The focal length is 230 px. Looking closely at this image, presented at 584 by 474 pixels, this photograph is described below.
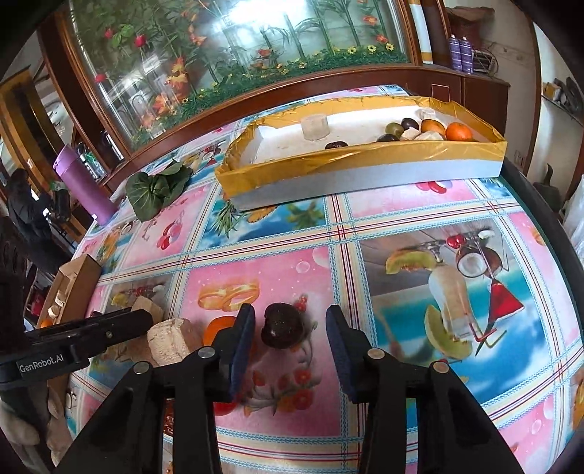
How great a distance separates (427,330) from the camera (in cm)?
10.5

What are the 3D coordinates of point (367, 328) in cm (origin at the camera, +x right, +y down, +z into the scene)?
(4.5, 4.4, 11.9)

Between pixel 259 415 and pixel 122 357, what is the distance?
0.152 meters

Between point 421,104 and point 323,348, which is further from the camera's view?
point 421,104

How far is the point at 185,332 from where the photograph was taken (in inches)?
4.99

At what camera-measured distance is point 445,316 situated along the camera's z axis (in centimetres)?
10.5

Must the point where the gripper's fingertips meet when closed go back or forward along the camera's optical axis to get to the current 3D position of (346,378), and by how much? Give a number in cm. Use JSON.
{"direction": "back", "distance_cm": 5.6}

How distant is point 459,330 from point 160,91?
146.9cm

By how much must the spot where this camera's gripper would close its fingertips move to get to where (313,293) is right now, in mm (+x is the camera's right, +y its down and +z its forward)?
(15, -9, 15)

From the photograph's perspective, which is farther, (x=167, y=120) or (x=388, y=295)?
(x=167, y=120)

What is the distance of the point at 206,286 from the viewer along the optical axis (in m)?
0.175

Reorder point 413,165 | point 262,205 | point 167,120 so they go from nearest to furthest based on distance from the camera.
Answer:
1. point 413,165
2. point 262,205
3. point 167,120

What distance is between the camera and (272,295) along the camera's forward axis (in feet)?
0.499

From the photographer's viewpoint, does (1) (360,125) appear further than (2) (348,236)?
Yes

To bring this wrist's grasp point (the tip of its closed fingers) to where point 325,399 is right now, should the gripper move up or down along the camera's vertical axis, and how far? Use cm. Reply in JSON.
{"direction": "down", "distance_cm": 4.3}

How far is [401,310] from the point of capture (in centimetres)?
11.8

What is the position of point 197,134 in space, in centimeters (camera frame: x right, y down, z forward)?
(-50.5, -65.0, 104.6)

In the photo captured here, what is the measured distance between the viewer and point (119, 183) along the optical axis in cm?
114.3

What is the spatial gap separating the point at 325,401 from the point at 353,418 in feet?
0.062

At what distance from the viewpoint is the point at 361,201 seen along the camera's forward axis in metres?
0.182

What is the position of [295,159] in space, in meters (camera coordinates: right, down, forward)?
(0.005, -0.071, 0.163)

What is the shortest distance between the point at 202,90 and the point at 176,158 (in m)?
0.901

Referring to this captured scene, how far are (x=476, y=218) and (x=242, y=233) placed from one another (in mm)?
207

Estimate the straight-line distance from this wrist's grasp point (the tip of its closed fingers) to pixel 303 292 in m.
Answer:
0.021

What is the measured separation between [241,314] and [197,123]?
123.8 cm

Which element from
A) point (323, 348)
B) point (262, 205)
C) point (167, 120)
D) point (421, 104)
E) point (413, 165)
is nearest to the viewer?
point (323, 348)

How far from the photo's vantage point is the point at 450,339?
0.314 feet
